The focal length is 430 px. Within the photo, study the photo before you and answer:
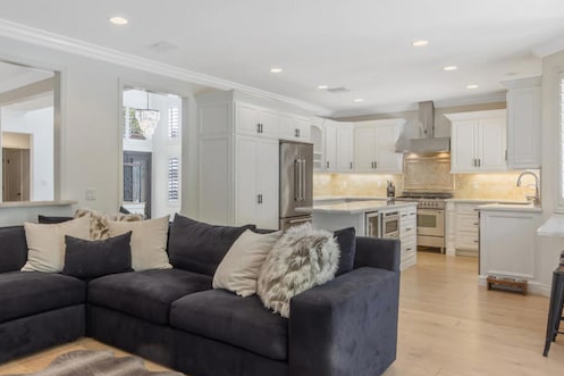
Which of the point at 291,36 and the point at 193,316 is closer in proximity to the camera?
the point at 193,316

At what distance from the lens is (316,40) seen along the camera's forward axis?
4.31 m

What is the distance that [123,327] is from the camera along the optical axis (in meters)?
2.91

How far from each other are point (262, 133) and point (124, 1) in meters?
3.00

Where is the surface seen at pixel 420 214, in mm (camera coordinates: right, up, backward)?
(2337, -445, -7517)

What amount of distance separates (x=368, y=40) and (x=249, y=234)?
2.49 meters

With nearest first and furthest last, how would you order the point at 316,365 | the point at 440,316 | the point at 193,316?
the point at 316,365 → the point at 193,316 → the point at 440,316

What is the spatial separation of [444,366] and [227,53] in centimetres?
361

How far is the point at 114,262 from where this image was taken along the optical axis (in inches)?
131

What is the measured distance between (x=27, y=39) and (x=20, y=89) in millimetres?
2359

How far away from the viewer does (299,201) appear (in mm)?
6721

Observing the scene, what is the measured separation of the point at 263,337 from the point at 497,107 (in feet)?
21.9

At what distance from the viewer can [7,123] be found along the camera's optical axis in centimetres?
732

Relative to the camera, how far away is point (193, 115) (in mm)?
5724

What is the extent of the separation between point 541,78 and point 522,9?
144 cm

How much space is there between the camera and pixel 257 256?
109 inches

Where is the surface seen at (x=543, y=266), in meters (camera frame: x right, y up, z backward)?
(2.75, -0.83, -4.79)

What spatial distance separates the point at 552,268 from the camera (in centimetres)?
471

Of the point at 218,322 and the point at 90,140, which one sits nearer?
the point at 218,322

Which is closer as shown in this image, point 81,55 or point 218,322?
point 218,322

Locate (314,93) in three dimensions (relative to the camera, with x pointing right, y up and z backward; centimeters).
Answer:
(52, 152, -703)

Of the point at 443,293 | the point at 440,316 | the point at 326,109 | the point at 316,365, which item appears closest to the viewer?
the point at 316,365

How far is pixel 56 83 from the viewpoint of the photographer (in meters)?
4.18
